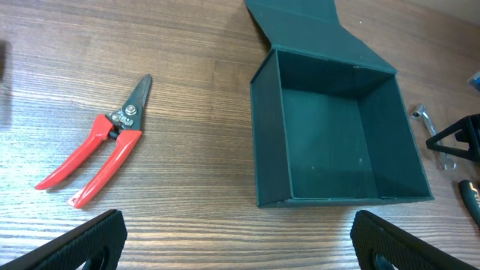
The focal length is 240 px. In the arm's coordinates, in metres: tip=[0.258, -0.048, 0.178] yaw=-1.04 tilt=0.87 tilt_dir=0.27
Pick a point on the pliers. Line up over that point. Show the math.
Pliers: pixel (117, 126)
Spot straight below the gripper: (186, 227)
Error right in the picture: about -0.087 m
Error up in the picture: about 0.104 m
Picture right, in the arm's axes = (cos(yaw), sin(yaw)) = (cos(-1.04), sin(-1.04)) = (0.506, -0.862)
Picture up, in the arm's axes = (-sin(yaw), cos(yaw)) = (0.862, 0.506)
Move = error right * picture right + error up * picture up = -0.087 * (0.506, -0.862) + 0.104 * (0.862, 0.506) = (0.046, 0.128) m
Target = tip + move = (0.258, -0.048) + (0.046, 0.128) = (0.304, 0.080) m
Distance to move = sqrt(0.046^2 + 0.128^2) = 0.136 m
Lined up before moving (within 0.02 m)? 0.136 >= 0.02, so no
